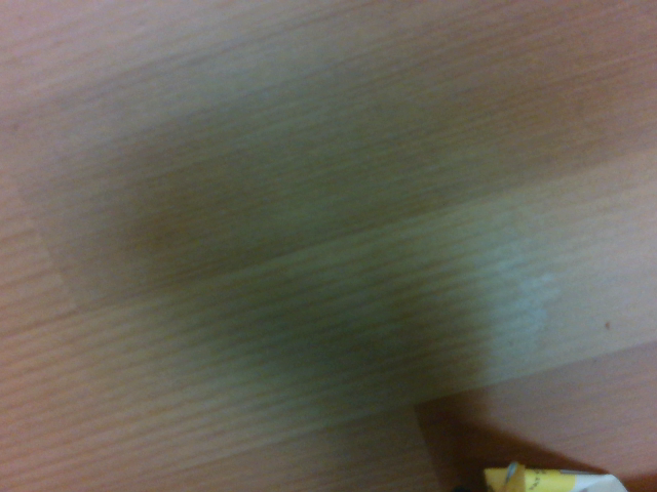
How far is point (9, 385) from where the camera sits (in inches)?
5.37

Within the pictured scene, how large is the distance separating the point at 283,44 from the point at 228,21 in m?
0.011

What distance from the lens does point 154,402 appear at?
0.139m

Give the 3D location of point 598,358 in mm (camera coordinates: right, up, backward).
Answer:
(59, -26, -138)

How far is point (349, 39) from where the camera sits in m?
0.117

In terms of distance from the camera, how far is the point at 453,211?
129mm

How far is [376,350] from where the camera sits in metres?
0.137

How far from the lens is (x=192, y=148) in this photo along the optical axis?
123 mm

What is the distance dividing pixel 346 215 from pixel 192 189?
0.104ft

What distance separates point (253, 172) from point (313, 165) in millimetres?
12

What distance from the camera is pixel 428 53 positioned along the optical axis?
0.390 ft

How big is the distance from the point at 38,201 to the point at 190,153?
0.104 ft

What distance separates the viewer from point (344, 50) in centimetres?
11.8

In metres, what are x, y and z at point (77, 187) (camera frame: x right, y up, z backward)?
(-0.050, 0.011, -0.124)

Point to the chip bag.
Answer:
(544, 480)
